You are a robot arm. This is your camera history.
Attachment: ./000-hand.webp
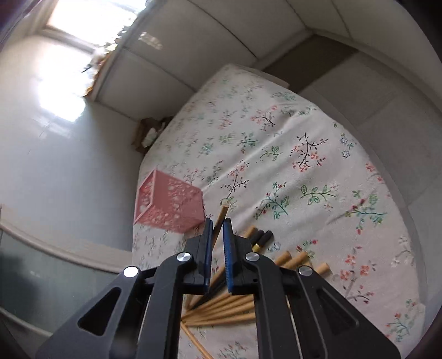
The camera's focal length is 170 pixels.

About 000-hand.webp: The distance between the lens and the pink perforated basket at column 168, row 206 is 9.4 inches.
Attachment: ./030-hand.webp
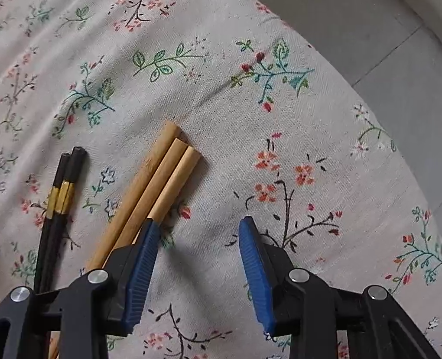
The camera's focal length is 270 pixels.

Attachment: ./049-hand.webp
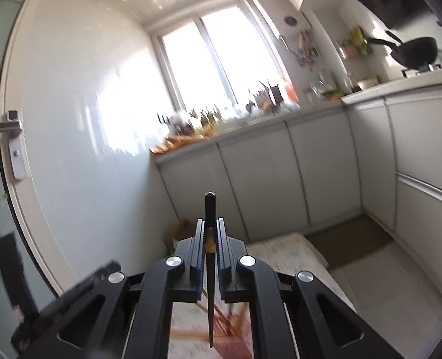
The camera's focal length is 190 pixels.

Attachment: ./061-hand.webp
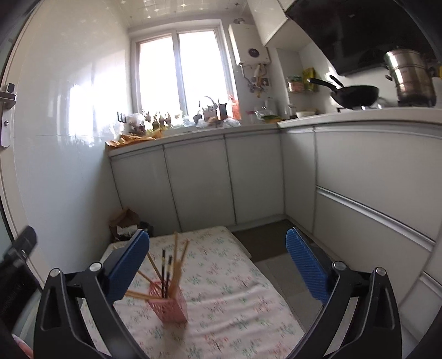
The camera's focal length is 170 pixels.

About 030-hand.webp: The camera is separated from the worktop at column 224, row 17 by 5.2 inches.
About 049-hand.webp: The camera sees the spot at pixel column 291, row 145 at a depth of 37.3 inches.
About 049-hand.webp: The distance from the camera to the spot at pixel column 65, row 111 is 19.2 inches.
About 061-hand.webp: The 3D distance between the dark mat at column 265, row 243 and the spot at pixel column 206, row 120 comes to 44.1 inches.
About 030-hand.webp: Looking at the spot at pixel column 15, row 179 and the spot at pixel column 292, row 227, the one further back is the spot at pixel column 15, row 179.
